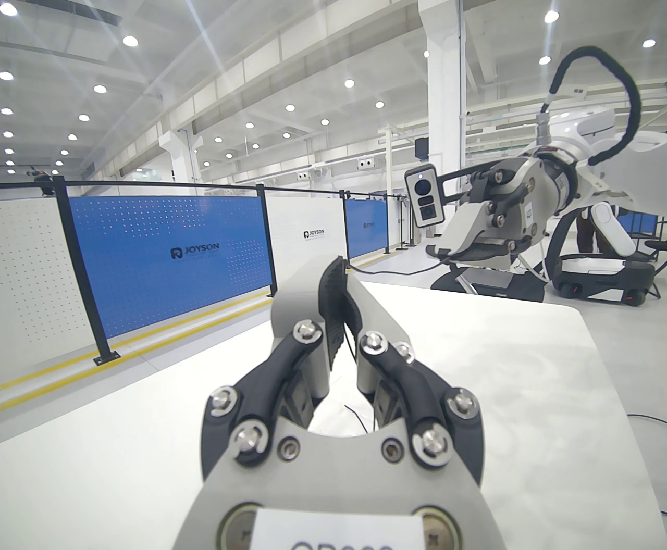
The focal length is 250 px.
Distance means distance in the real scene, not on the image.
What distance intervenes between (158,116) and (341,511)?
6871 mm

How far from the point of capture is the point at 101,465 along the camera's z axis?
9.09 inches

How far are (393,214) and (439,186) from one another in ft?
15.105

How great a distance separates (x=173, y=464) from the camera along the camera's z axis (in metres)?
0.233

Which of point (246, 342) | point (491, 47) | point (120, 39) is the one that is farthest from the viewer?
point (491, 47)

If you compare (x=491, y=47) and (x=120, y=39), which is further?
(x=491, y=47)

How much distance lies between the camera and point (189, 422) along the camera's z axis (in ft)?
0.945

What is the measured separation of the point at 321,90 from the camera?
516.9 cm

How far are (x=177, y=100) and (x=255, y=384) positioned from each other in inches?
257.47

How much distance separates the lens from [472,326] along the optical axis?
0.476 metres

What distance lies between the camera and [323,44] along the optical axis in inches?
157.95

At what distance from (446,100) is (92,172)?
7.731 m

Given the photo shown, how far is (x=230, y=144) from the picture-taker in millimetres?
5805

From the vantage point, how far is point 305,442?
0.059 metres

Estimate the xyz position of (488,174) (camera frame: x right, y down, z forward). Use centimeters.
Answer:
(11.4, -7.8, 18.7)

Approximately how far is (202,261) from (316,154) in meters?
4.972

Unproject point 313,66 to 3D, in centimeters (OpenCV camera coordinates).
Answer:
(-51.0, -400.2, 461.2)

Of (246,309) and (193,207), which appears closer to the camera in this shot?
(193,207)

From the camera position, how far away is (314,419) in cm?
28.5

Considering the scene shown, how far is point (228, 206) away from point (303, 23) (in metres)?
4.061

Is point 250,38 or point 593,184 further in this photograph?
point 250,38

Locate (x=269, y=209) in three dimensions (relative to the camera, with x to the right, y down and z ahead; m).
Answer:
(-0.722, -0.691, 2.569)

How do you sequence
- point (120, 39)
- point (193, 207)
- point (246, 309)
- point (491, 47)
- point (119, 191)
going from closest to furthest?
point (119, 191), point (193, 207), point (246, 309), point (120, 39), point (491, 47)
